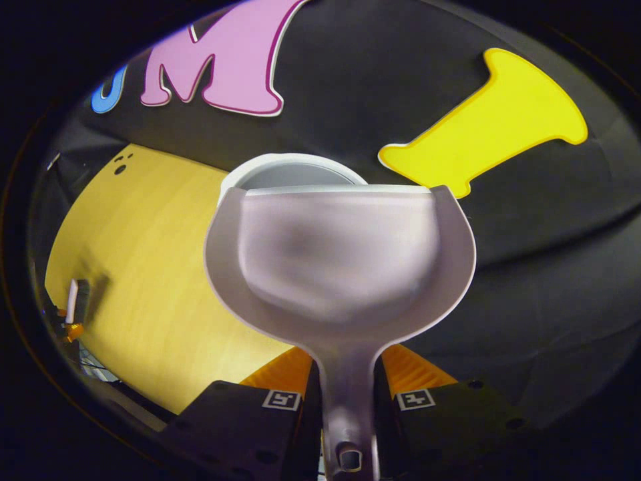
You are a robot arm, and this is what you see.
### How far into the scene is the dustpan at column 339, row 261, counting from the camera?
0.166 metres.

### camera to pixel column 370, row 369 distance pls
0.090 metres.

### Work out how far pixel column 397, row 290 is from the camera's viewpoint.
0.154 metres.

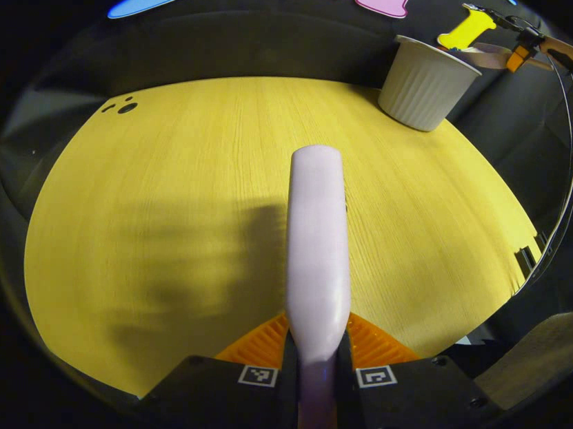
### How far into the scene is the yellow wooden desktop at column 163, row 188, counting from the camera?
0.262 metres.

### camera to the broom handle at column 318, row 236 distance pls
0.125 metres.

### Work out how far pixel column 331, row 173 is from the camera's viewpoint.
0.145 metres.

